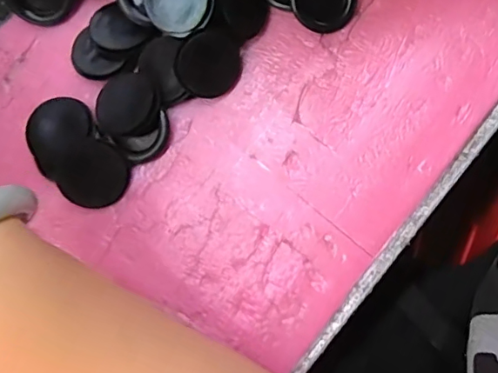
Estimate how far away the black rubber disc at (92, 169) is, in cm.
32.3
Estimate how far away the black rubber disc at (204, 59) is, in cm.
32.3
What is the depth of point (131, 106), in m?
0.329
